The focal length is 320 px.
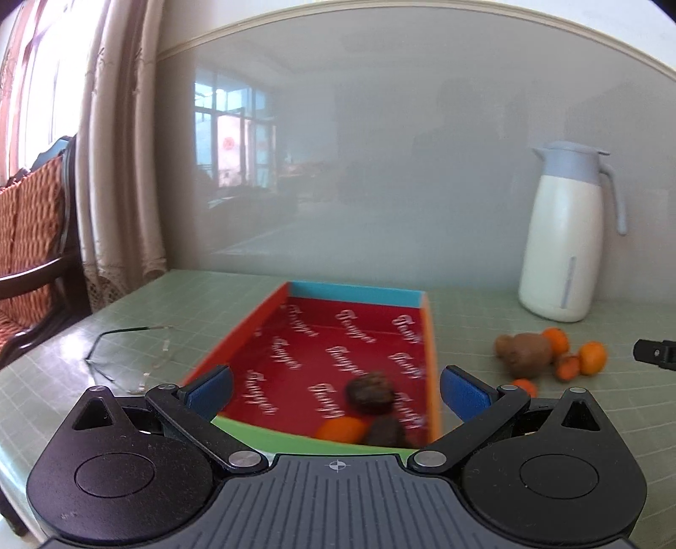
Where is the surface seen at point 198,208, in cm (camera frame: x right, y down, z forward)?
(-30.9, -18.5, 63.9)

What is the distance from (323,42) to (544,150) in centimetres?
43.3

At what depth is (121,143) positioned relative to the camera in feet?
1.725

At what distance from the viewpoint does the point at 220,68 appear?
20.35 inches

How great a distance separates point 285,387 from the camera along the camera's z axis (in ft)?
0.934

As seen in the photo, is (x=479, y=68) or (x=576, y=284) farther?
(x=479, y=68)

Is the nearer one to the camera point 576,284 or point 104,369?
point 104,369

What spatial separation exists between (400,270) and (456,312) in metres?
0.160

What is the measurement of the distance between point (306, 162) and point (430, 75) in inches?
11.12

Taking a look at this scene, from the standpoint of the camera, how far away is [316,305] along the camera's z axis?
0.392 meters

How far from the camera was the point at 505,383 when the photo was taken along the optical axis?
28.2cm

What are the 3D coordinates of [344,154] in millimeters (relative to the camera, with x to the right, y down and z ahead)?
(14, -245, 528)

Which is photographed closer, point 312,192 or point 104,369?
point 104,369

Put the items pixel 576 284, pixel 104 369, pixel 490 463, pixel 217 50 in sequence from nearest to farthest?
pixel 490 463, pixel 104 369, pixel 576 284, pixel 217 50

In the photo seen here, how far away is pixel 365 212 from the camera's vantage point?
555 mm

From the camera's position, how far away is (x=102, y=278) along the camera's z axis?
1.837 feet

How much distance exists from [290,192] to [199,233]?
0.244 metres

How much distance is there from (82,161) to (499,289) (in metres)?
0.902

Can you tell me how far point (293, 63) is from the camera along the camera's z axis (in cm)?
48.6

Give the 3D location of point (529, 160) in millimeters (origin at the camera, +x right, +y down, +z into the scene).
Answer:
(335, -230, 442)

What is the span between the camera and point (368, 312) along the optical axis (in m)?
0.381

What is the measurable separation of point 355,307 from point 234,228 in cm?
37.8

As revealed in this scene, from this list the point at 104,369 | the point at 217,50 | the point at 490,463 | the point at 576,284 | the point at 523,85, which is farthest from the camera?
the point at 217,50
